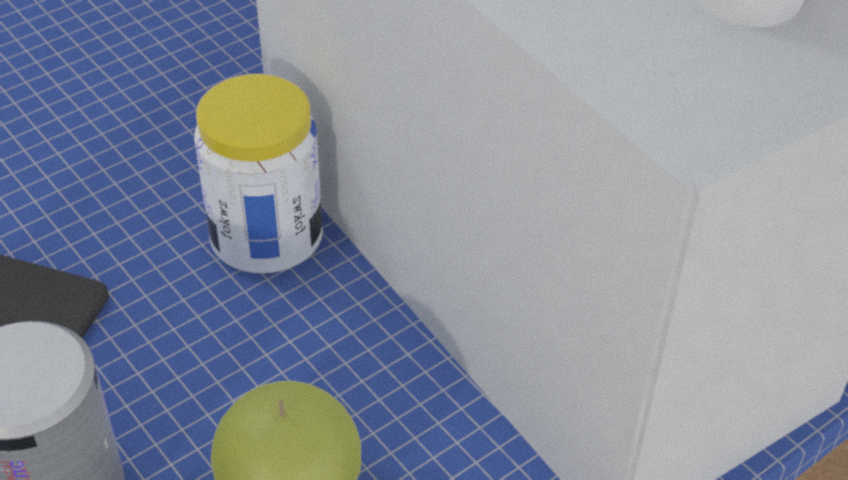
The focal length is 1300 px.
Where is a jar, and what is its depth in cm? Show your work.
Position in the image: (259, 172)
Opposite edges: (252, 74), (264, 272)
Span in the image = √((264 − 252)² + (272 − 74)²) = 198 px
True span ≈ 12.7 cm
Depth = focal length × true span / span in the image = 1300 × 12.7 / 198 = 83.4 cm
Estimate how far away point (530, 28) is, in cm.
59.4
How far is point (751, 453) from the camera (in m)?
0.745
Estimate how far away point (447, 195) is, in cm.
71.1
